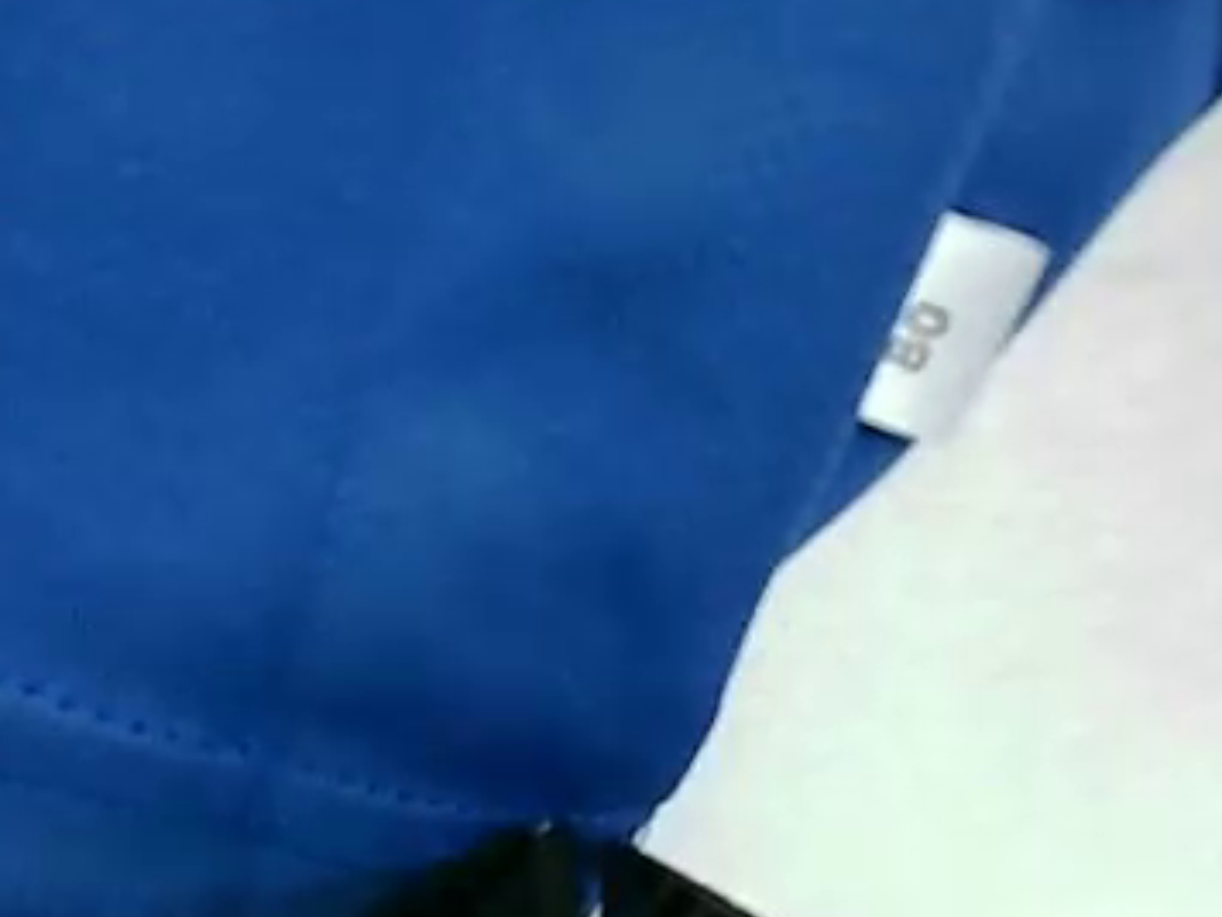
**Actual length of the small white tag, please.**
16mm

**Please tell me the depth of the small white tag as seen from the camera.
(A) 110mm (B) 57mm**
A

